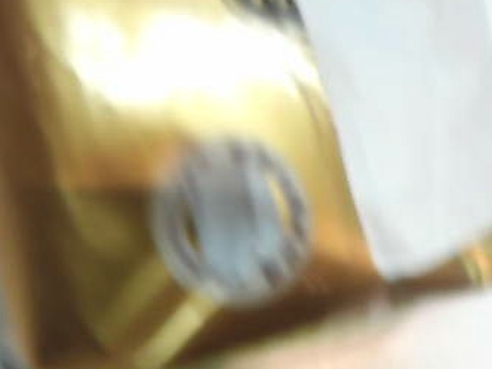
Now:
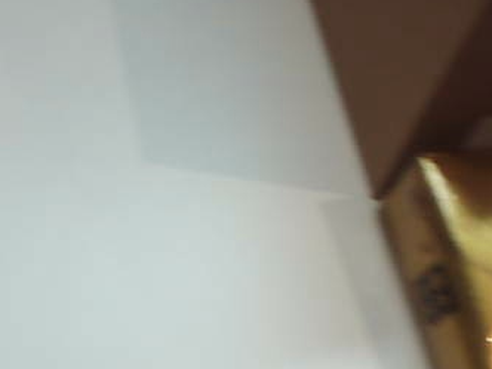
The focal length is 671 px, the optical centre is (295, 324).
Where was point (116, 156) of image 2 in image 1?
out of view
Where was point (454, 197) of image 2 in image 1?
out of view
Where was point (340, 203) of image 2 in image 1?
out of view
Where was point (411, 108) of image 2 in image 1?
out of view
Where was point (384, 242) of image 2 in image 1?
out of view
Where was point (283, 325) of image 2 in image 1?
out of view
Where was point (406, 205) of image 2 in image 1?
out of view
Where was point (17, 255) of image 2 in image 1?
out of view
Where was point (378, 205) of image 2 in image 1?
out of view
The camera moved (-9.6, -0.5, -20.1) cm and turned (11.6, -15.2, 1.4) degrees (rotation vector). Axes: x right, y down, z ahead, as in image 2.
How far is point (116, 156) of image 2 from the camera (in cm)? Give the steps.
Same point in image 1: out of view, so can't triangulate
Estimated depth ≈ 35.5 cm
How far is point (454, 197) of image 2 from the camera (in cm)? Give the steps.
Same point in image 1: out of view, so can't triangulate
Estimated depth ≈ 32.1 cm
